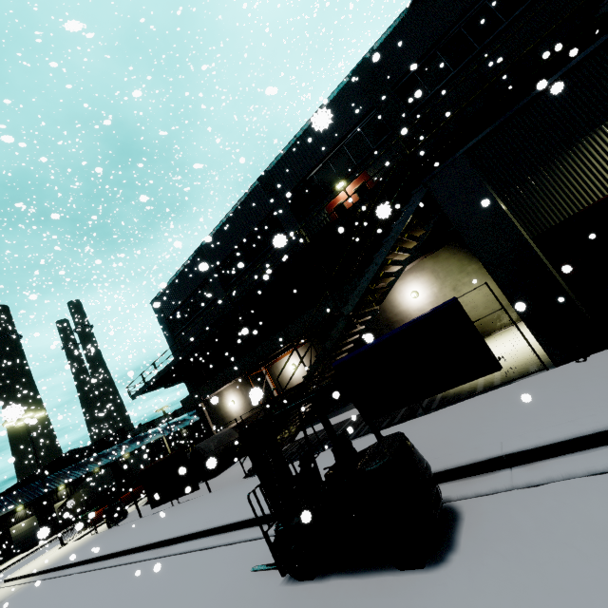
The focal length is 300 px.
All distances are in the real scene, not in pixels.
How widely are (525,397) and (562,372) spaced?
2144 mm

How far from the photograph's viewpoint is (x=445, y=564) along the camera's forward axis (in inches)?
129

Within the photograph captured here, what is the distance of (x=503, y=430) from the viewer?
15.6 feet

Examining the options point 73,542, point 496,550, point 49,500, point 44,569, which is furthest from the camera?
point 49,500

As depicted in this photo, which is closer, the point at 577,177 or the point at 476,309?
the point at 577,177

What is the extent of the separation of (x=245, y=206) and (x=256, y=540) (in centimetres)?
1914

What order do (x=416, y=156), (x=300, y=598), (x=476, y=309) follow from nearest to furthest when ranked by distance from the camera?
(x=300, y=598)
(x=416, y=156)
(x=476, y=309)

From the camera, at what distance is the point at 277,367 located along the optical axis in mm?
20969

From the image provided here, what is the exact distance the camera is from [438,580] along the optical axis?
10.3ft

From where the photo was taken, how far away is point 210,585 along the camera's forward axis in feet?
18.3

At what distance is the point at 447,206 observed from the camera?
7121 millimetres

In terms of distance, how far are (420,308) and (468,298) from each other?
2237 millimetres

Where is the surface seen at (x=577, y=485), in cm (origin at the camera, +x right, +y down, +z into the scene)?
(301, 201, 336)

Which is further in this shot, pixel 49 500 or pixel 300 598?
pixel 49 500

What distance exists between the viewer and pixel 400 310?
634 inches

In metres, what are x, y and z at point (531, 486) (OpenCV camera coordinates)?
(2.77, 2.22, 3.70)

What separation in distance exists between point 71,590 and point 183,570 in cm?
726

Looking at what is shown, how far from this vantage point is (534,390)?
5543 mm

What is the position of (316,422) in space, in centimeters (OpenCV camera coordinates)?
(69, 634, 1630)

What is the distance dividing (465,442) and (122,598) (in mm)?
8762

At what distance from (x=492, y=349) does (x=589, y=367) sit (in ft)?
20.2

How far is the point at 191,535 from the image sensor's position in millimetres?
8398

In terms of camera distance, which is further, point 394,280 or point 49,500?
point 49,500
